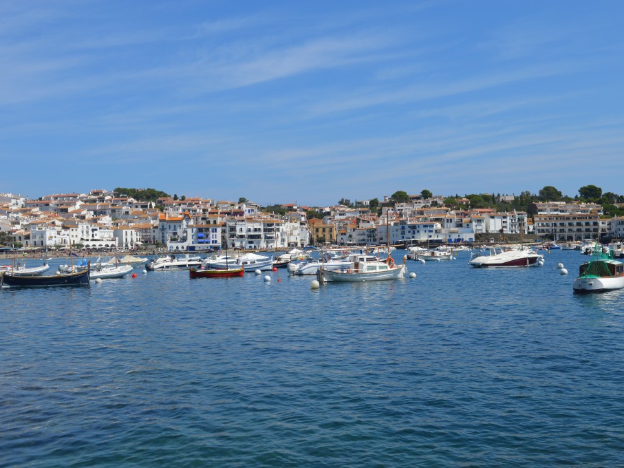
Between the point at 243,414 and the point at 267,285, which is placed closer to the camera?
the point at 243,414

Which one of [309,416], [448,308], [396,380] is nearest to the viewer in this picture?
[309,416]

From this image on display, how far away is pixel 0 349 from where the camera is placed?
20998 mm

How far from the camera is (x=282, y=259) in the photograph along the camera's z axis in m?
71.0

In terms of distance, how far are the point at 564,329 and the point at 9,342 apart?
2148 centimetres

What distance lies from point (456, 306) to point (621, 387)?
1618cm

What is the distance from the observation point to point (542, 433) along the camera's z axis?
37.3 feet

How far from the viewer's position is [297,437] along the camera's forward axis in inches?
454

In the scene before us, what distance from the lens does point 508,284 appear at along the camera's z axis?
1684 inches

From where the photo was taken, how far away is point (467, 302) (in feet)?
106

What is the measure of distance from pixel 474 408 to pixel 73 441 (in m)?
8.47

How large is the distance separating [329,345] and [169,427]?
9004 millimetres

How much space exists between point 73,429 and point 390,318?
1685 centimetres

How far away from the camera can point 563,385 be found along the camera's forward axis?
14.5 meters

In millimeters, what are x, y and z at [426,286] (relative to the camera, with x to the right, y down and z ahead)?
(8481, 3894, 42797)

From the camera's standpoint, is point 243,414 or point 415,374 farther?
point 415,374

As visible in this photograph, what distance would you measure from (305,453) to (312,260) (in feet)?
186

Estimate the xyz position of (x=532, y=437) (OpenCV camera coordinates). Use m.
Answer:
(4.27, 3.93, 11.19)

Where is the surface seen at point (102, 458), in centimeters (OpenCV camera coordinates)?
(-385, 413, 1072)

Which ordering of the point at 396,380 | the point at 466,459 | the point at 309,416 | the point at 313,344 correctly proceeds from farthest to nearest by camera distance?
the point at 313,344 > the point at 396,380 > the point at 309,416 > the point at 466,459

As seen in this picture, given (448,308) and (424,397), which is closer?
(424,397)

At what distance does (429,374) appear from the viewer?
15.8 meters

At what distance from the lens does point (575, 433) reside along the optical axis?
11.3m
